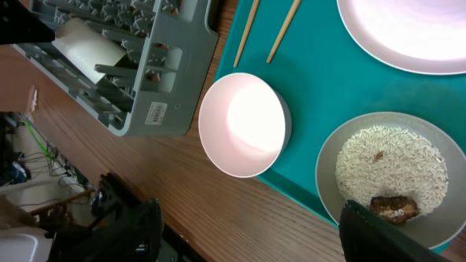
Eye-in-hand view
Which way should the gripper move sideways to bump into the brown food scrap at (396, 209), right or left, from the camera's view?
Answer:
Right
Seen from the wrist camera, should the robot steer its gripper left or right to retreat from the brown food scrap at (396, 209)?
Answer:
Left
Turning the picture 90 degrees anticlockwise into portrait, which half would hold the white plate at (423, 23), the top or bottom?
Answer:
Top
